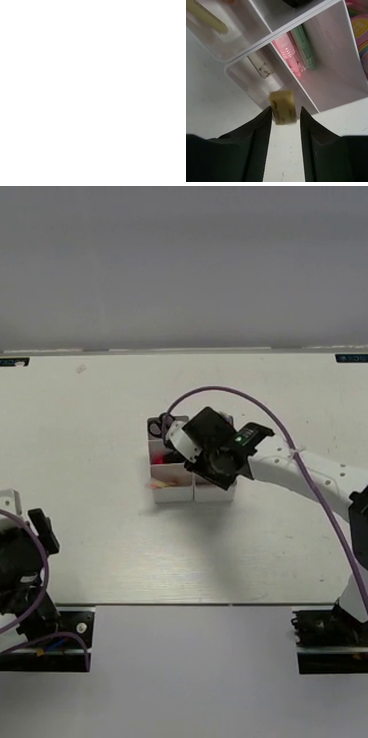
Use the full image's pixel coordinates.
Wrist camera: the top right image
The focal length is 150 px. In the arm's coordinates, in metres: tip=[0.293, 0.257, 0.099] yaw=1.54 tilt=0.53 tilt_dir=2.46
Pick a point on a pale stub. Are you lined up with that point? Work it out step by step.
Pale stub: pixel (260, 65)
Spot straight below the gripper: (285, 109)
Offset right in the picture: about -0.011 m
Offset up in the picture: about 0.025 m
Picture right, in the arm's axes = (cos(yaw), sin(yaw)) = (cos(1.54), sin(1.54)) = (0.031, 1.000)
Picture up, in the arm's axes = (-sin(yaw), cos(yaw)) = (-1.000, 0.031)
Move = offset right * picture right + offset up * picture up = -0.011 * (0.031, 1.000) + 0.025 * (-1.000, 0.031) = (-0.025, -0.010) m
New position = tip + move = (0.293, 0.257) + (-0.025, -0.010) = (0.268, 0.247) m
Distance to move = sqrt((-0.025)^2 + (-0.010)^2) = 0.027 m
Lined up (within 0.02 m)? 0.027 >= 0.02, so no
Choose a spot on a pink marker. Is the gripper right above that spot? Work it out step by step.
Pink marker: pixel (290, 51)
Spot straight below the gripper: (285, 109)
Offset right in the picture: about 0.028 m
Offset up in the picture: about 0.043 m
Picture right, in the arm's axes = (cos(yaw), sin(yaw)) = (cos(1.54), sin(1.54)) = (0.031, 1.000)
Picture up, in the arm's axes = (-sin(yaw), cos(yaw)) = (-1.000, 0.031)
Move = offset right * picture right + offset up * picture up = 0.028 * (0.031, 1.000) + 0.043 * (-1.000, 0.031) = (-0.042, 0.029) m
New position = tip + move = (0.293, 0.257) + (-0.042, 0.029) = (0.251, 0.286) m
Distance to move = sqrt((-0.042)^2 + 0.029^2) = 0.051 m
Lined up (within 0.02 m)? 0.051 >= 0.02, so no
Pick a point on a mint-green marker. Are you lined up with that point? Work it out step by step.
Mint-green marker: pixel (307, 53)
Spot straight below the gripper: (285, 109)
Offset right in the picture: about 0.049 m
Offset up in the picture: about 0.041 m
Picture right, in the arm's axes = (cos(yaw), sin(yaw)) = (cos(1.54), sin(1.54)) = (0.031, 1.000)
Picture up, in the arm's axes = (-sin(yaw), cos(yaw)) = (-1.000, 0.031)
Move = offset right * picture right + offset up * picture up = 0.049 * (0.031, 1.000) + 0.041 * (-1.000, 0.031) = (-0.039, 0.050) m
New position = tip + move = (0.293, 0.257) + (-0.039, 0.050) = (0.254, 0.307) m
Distance to move = sqrt((-0.039)^2 + 0.050^2) = 0.063 m
Lined up (within 0.02 m)? 0.063 >= 0.02, so no
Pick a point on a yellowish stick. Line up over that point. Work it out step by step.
Yellowish stick: pixel (206, 17)
Spot straight below the gripper: (285, 109)
Offset right in the picture: about -0.060 m
Offset up in the picture: about 0.083 m
Picture right, in the arm's axes = (cos(yaw), sin(yaw)) = (cos(1.54), sin(1.54)) = (0.031, 1.000)
Picture up, in the arm's axes = (-sin(yaw), cos(yaw)) = (-1.000, 0.031)
Move = offset right * picture right + offset up * picture up = -0.060 * (0.031, 1.000) + 0.083 * (-1.000, 0.031) = (-0.085, -0.057) m
New position = tip + move = (0.293, 0.257) + (-0.085, -0.057) = (0.208, 0.200) m
Distance to move = sqrt((-0.085)^2 + (-0.057)^2) = 0.102 m
Lined up already (within 0.02 m)? 0.102 >= 0.02, so no
